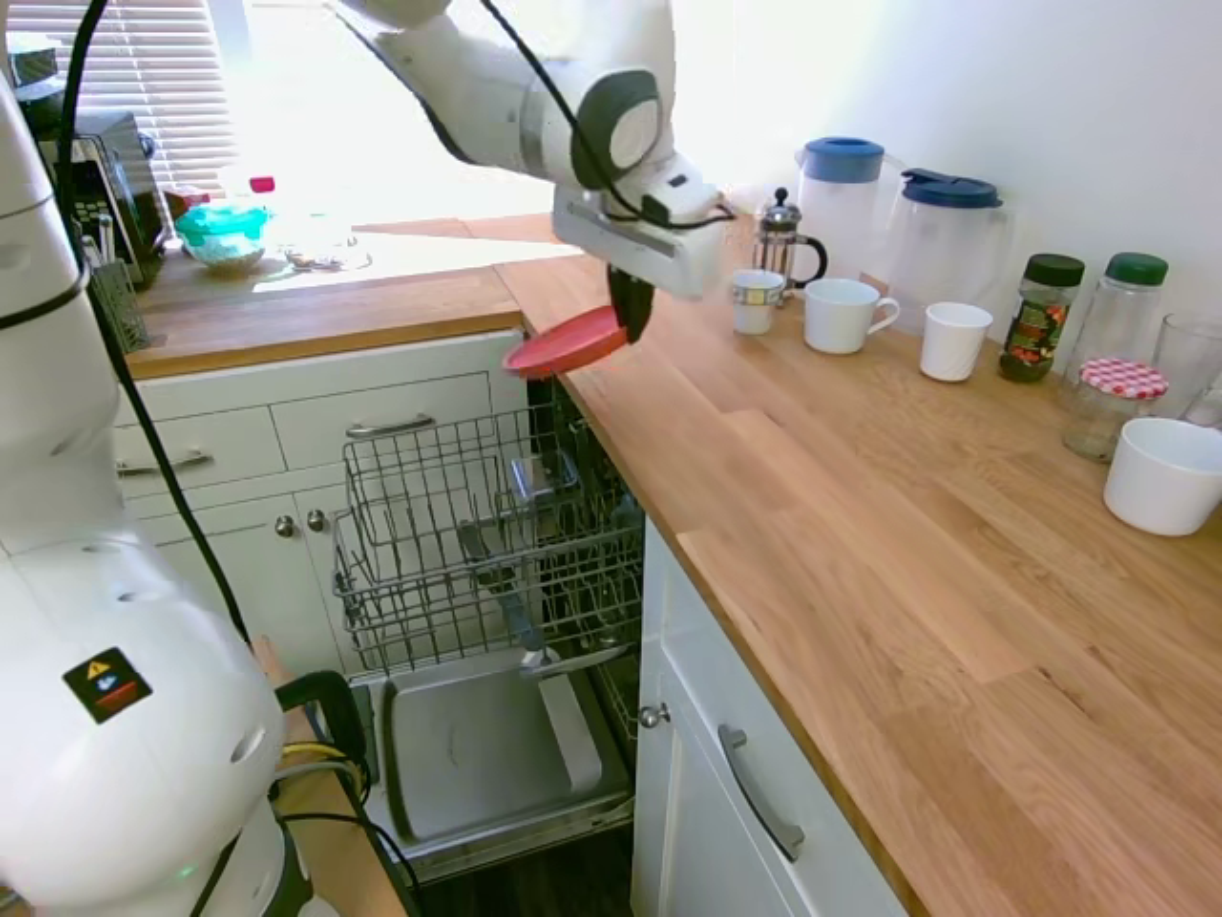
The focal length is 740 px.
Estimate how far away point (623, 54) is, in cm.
56.1
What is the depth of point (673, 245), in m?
0.685
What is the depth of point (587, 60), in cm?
54.4
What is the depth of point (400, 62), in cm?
52.1
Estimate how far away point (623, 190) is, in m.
0.657
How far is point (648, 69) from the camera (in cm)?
57.6
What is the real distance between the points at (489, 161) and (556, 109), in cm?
9.2
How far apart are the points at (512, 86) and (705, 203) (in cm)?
19.6
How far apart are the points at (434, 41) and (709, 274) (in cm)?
30.2
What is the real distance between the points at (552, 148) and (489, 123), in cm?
6.1
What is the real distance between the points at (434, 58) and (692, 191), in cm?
23.9
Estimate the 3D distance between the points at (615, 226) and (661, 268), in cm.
6.6
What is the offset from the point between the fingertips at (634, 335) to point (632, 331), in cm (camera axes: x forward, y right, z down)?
-2.1, -0.3, -0.1
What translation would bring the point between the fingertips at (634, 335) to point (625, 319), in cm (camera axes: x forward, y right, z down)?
-2.3, -1.1, -1.3
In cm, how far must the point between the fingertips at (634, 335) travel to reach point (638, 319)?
3.5
